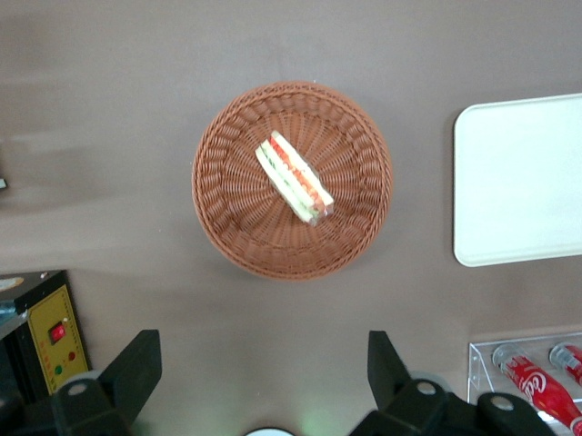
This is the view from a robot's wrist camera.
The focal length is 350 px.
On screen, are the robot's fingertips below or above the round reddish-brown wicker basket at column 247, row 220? below
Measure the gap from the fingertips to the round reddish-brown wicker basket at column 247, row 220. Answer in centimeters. 41.6cm
